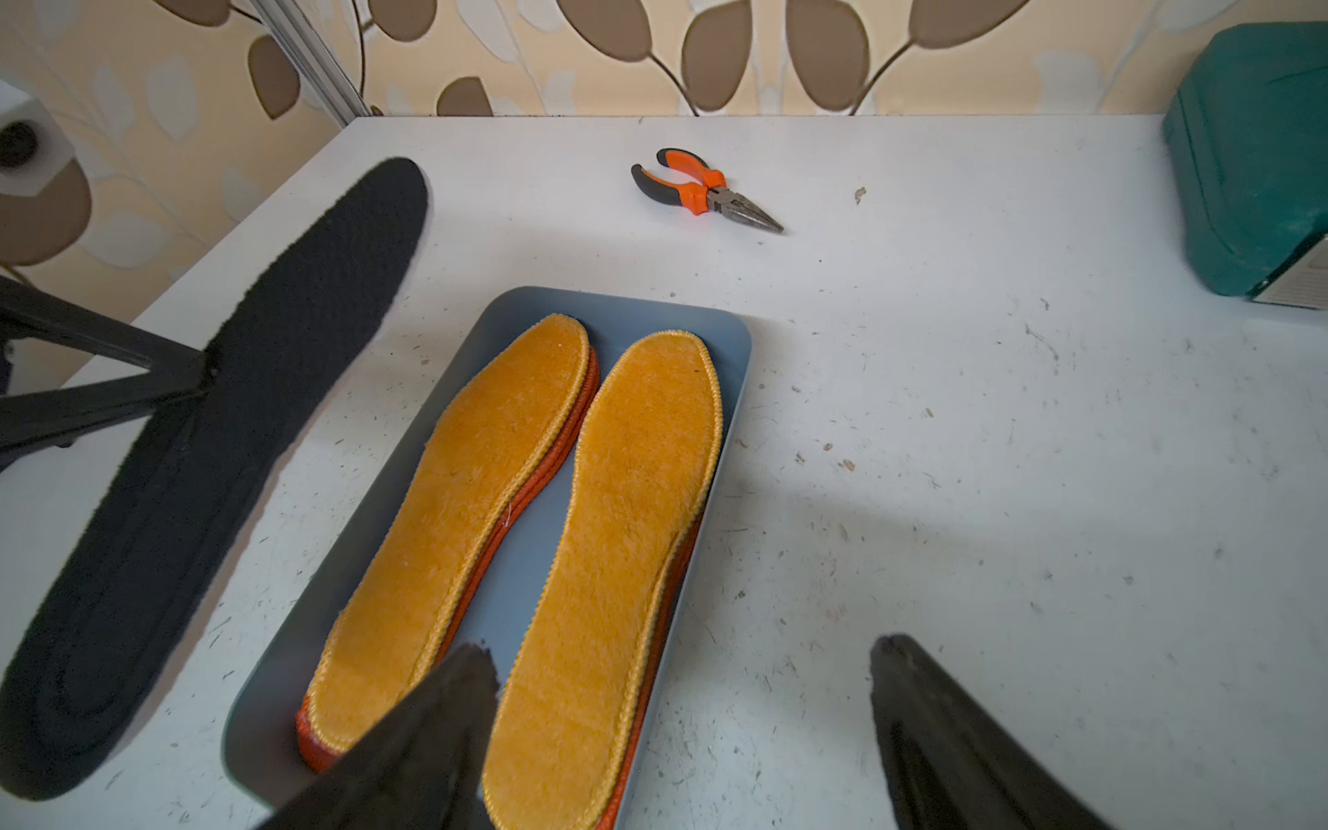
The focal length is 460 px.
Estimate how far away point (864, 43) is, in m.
0.405
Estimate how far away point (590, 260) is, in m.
0.390
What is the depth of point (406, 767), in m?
0.072
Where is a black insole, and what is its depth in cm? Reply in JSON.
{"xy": [173, 511], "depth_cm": 16.1}
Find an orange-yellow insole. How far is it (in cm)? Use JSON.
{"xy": [647, 447], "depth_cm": 25.0}
